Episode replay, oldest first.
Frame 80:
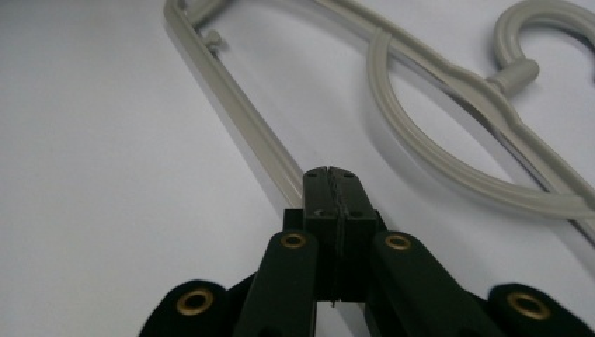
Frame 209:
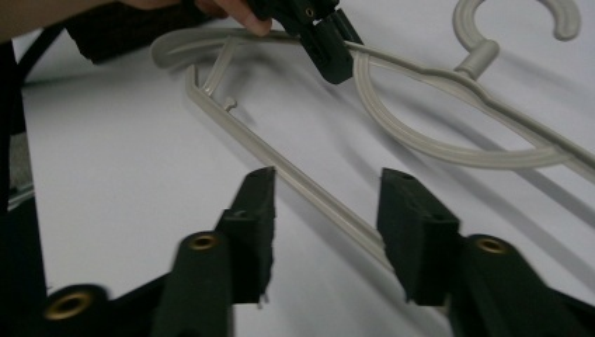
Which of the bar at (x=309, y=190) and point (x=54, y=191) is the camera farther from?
Point (x=54, y=191).
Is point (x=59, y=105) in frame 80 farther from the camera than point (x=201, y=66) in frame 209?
No.
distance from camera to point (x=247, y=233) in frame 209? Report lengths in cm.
7.3 cm.
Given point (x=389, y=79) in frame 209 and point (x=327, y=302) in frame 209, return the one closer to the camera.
Point (x=327, y=302) in frame 209.
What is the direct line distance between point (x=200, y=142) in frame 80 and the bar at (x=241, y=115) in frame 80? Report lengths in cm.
2.5 cm.
